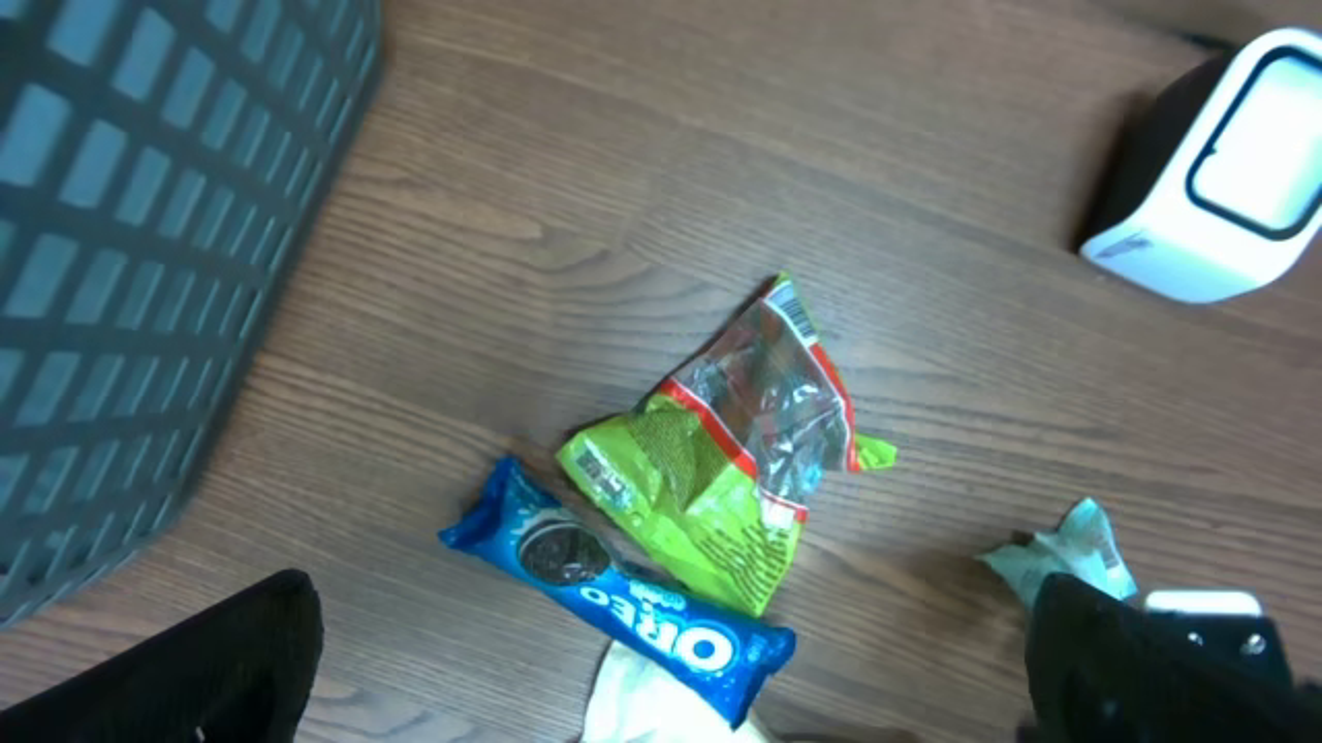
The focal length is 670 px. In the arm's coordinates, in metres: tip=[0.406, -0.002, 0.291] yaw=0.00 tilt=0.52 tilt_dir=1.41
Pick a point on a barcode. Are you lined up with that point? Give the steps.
Barcode: pixel (781, 300)
Going straight down, the gripper lands at: (613, 463)
Offset right in the picture ≈ 0.089 m
Offset up in the picture ≈ 0.090 m
Picture right, in the arm's axes = (cos(yaw), sin(yaw)) = (cos(0.00), sin(0.00)) = (1.000, 0.000)
Picture up, in the arm's axes = (-sin(yaw), cos(yaw)) = (0.000, 1.000)
Move = offset right × picture right + offset up × picture up = 0.089 × (1.000, 0.000) + 0.090 × (0.000, 1.000) = (0.089, 0.090) m
Target = tip + move = (0.406, -0.002) + (0.089, 0.090) = (0.495, 0.088) m
Distance to move = √(0.089² + 0.090²) = 0.127 m
Lined up (within 0.02 m)? 0.127 ≥ 0.02, so no
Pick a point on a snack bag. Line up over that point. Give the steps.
Snack bag: pixel (699, 467)
Going straight down, the gripper lands at: (613, 463)
Offset right in the picture ≈ 0.045 m
Offset up in the picture ≈ -0.001 m
Picture right, in the arm's axes = (cos(yaw), sin(yaw)) = (cos(0.00), sin(0.00)) = (1.000, 0.000)
Picture up, in the arm's axes = (-sin(yaw), cos(yaw)) = (0.000, 1.000)
Move = offset right × picture right + offset up × picture up = 0.045 × (1.000, 0.000) + (-0.001) × (0.000, 1.000) = (0.045, -0.001) m
Target = tip + move = (0.406, -0.002) + (0.045, -0.001) = (0.451, -0.003) m
Distance to move = √(0.045² + (-0.001)²) = 0.045 m
Already lined up (within 0.02 m)? 0.045 ≥ 0.02, so no
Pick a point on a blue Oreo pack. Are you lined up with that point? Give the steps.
Blue Oreo pack: pixel (713, 647)
Going straight down, the gripper lands at: (613, 463)
Offset right in the picture ≈ 0.053 m
Offset up in the picture ≈ -0.095 m
Picture right, in the arm's axes = (cos(yaw), sin(yaw)) = (cos(0.00), sin(0.00)) = (1.000, 0.000)
Picture up, in the arm's axes = (-sin(yaw), cos(yaw)) = (0.000, 1.000)
Move = offset right × picture right + offset up × picture up = 0.053 × (1.000, 0.000) + (-0.095) × (0.000, 1.000) = (0.053, -0.095) m
Target = tip + move = (0.406, -0.002) + (0.053, -0.095) = (0.459, -0.097) m
Distance to move = √(0.053² + (-0.095)²) = 0.109 m
Lined up (within 0.02 m)? 0.109 ≥ 0.02, so no
